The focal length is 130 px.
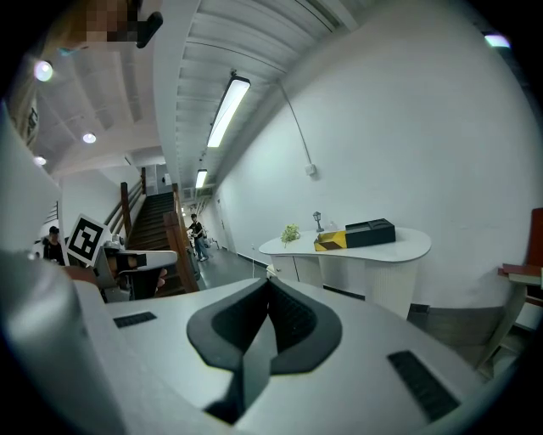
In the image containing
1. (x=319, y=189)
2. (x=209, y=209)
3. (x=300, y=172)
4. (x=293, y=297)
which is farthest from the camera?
(x=209, y=209)

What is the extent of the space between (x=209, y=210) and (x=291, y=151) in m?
4.067

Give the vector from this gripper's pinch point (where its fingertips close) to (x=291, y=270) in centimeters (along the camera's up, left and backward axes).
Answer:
(-37.9, -14.5, -81.0)

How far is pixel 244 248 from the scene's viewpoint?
113.30 inches

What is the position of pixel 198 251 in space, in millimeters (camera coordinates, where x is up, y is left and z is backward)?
(-1179, 2334, -3529)

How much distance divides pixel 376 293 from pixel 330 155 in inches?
41.73

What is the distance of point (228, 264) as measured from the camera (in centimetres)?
282.9

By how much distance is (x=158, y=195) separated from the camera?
3.424 meters

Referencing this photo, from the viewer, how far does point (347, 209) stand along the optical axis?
0.989 meters

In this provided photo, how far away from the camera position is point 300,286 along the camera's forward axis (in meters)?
0.096

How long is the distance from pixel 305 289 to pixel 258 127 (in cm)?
211.8

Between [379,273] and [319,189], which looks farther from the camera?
[319,189]

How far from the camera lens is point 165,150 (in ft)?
5.078

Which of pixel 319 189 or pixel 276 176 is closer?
pixel 319 189

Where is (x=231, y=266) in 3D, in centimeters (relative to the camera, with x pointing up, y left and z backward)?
(-119.7, 96.2, -270.3)

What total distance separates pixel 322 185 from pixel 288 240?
1.959 feet

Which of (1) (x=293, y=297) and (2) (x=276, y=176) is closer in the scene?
(1) (x=293, y=297)

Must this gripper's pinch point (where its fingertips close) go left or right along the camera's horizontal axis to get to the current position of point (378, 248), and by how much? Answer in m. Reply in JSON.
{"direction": "right", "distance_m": 0.515}

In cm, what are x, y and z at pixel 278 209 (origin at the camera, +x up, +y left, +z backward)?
(6.0, -7.1, -169.0)

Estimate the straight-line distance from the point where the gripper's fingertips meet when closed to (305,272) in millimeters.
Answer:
921

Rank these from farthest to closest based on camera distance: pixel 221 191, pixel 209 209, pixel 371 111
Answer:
pixel 209 209
pixel 221 191
pixel 371 111

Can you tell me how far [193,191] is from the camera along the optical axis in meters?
3.789

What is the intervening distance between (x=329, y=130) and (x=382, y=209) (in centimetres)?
78.3

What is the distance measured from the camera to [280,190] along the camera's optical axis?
159.2 cm

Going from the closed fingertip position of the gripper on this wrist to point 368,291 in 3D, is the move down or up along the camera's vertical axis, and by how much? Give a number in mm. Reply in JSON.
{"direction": "down", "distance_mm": 370}

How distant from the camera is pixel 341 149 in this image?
36.06 inches

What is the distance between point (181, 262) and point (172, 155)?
181.2 cm
